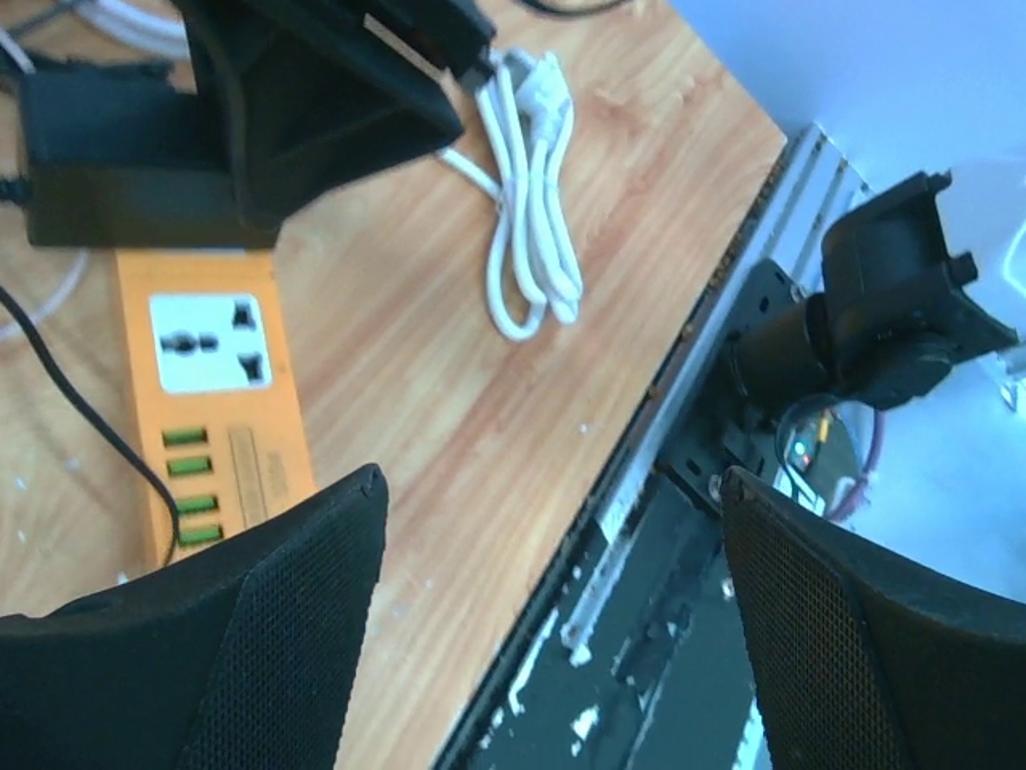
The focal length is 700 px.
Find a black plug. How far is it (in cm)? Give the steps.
Pixel: (122, 178)
Opposite edges: (147, 248), (149, 79)
Size in pixels = sqrt((149 - 147)^2 + (248 - 79)^2) = 169 px
Actual size: about 5.1 cm
Distance from the camera = focal length * actual size / size in pixels = 700 * 5.1 / 169 = 21.1 cm
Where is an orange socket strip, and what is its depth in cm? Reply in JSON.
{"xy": [204, 400], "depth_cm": 22.0}
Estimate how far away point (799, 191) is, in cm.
55.3
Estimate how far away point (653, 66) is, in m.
0.495
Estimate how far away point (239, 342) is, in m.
0.232
